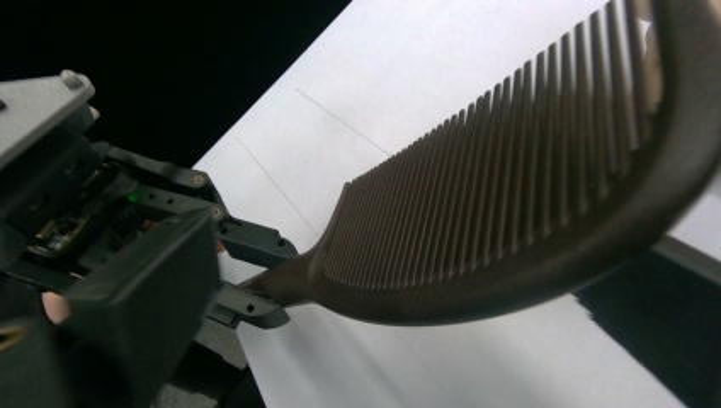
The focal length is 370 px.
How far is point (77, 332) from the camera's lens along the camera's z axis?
2.20 inches

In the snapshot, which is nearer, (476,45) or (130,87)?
(476,45)

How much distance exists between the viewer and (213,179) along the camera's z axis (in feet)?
1.47

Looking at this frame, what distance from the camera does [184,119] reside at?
1001 mm

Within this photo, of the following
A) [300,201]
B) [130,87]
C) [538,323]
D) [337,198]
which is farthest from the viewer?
[130,87]

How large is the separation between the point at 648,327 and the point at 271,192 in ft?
1.12

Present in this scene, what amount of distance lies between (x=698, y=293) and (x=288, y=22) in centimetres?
109.7

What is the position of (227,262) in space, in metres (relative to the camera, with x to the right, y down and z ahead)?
(-0.131, 0.058, 0.363)

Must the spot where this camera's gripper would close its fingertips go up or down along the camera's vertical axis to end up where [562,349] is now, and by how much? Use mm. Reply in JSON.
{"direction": "down", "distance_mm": 69}

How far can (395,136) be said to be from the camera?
327 mm

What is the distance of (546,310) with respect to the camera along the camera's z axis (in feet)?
0.66

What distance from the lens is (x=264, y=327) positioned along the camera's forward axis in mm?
153

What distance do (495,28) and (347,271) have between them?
1.006 feet

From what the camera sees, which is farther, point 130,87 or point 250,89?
point 250,89

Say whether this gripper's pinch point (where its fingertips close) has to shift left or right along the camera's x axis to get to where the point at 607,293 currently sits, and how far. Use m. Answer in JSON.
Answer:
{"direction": "right", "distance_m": 0.048}

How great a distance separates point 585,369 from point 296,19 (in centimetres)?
105.7

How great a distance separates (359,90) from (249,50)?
2.401 ft

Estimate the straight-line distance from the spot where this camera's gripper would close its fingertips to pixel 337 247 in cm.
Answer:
1.8

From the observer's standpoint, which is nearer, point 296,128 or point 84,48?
point 296,128

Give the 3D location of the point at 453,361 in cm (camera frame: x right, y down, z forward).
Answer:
(5.4, 9.2, 21.5)

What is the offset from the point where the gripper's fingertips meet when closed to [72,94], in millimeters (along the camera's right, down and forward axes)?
(-119, -49, 28)

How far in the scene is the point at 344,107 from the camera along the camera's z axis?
15.13 inches

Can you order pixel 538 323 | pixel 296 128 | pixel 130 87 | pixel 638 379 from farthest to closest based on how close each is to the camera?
pixel 130 87 → pixel 296 128 → pixel 538 323 → pixel 638 379

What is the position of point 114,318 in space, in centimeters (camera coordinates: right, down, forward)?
(-3.7, 1.7, 5.6)

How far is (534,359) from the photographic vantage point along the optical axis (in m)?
0.19

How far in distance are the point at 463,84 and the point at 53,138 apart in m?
0.28

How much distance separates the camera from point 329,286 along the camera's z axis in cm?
11.3
